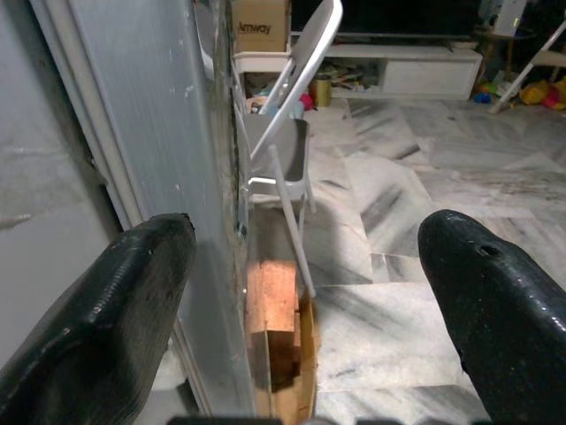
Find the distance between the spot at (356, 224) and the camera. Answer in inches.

49.4 in

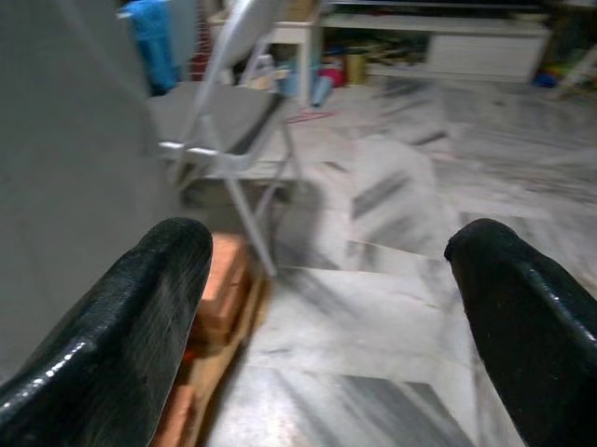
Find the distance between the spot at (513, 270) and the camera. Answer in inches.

2.9 in

